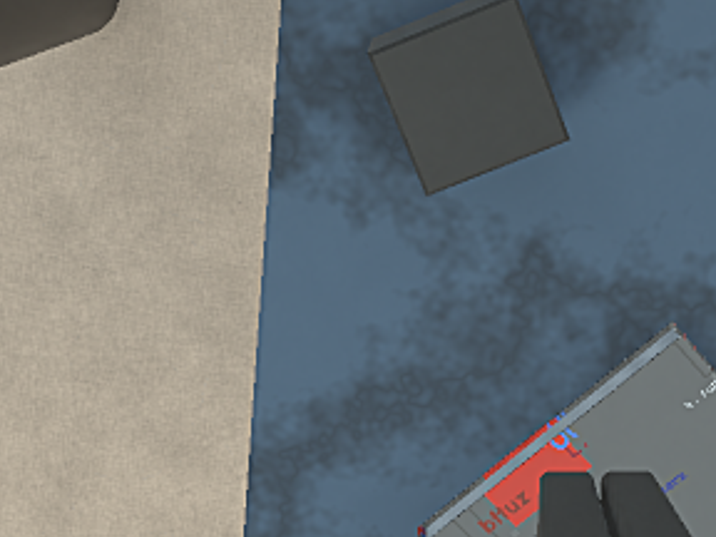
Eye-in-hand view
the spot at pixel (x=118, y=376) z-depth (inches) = 52.2
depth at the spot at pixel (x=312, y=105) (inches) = 16.5
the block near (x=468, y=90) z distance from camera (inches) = 14.5
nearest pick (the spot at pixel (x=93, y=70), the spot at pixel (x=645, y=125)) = spot at pixel (x=645, y=125)
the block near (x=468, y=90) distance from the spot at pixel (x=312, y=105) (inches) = 2.9
